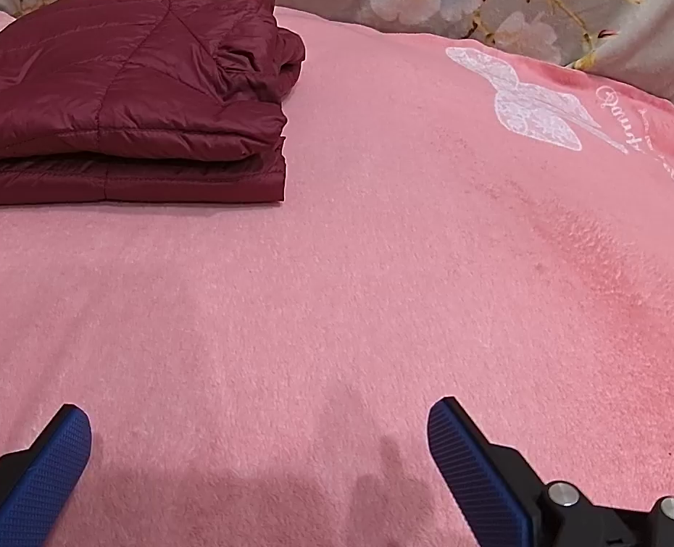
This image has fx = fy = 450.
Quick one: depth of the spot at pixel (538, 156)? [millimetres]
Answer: approx. 367 millimetres
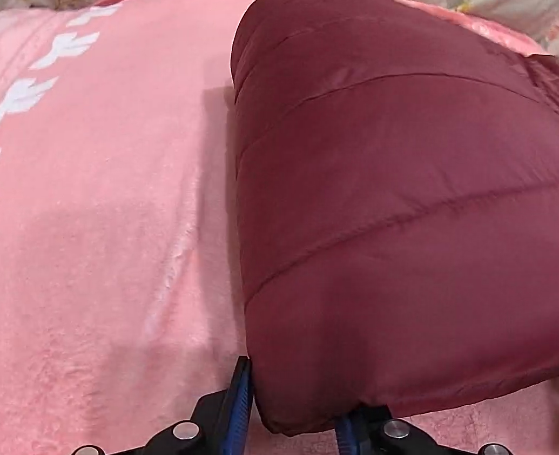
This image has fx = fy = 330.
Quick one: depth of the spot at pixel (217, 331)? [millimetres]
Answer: approx. 139 millimetres
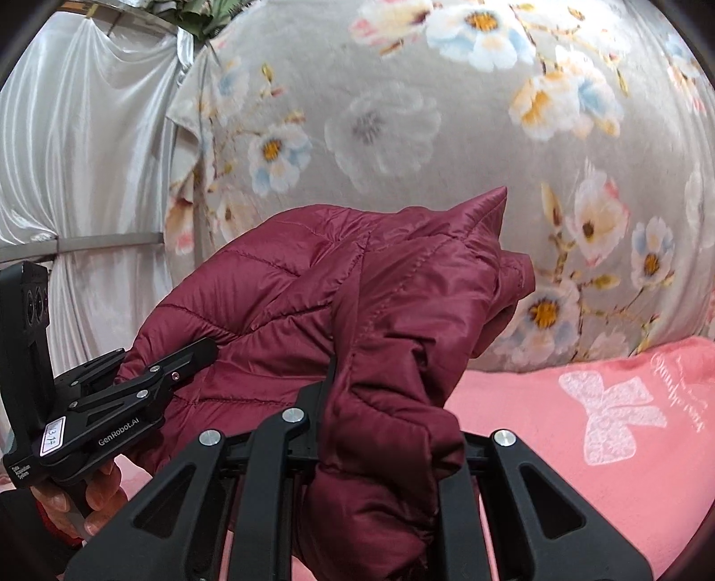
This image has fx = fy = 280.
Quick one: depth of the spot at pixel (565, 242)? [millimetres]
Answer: approx. 391 millimetres
